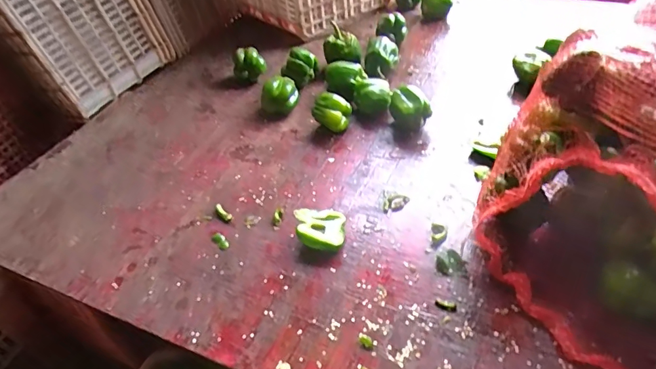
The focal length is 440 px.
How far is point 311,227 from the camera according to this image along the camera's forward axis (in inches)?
25.95

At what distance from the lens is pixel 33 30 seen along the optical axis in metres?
0.902

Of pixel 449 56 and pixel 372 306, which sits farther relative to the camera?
pixel 449 56

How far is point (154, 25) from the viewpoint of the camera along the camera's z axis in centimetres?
108.9

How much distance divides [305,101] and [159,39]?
43.4 cm

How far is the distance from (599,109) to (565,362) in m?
0.288

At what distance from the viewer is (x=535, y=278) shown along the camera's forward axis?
0.601 meters

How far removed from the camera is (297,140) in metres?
0.873

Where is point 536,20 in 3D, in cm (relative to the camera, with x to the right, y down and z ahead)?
(55.2, -43.4, 116.9)

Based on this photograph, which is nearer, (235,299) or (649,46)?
(649,46)

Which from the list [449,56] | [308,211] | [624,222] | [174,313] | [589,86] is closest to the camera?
[589,86]

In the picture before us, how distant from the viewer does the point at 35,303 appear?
75.5 cm

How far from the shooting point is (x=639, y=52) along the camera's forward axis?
1.609 feet

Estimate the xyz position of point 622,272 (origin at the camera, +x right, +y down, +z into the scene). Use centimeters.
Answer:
(34.2, 10.2, 51.1)

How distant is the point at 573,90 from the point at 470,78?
49.0cm

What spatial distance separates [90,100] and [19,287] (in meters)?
0.481

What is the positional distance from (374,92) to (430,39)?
39.3 cm

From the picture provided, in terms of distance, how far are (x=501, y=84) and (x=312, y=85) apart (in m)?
0.412

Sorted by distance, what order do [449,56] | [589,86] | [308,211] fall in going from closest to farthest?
[589,86] → [308,211] → [449,56]

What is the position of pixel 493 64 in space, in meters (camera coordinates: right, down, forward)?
(0.380, -0.275, 1.012)

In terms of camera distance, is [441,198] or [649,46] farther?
[441,198]

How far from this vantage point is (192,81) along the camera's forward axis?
3.620 feet

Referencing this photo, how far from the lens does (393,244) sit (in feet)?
2.160
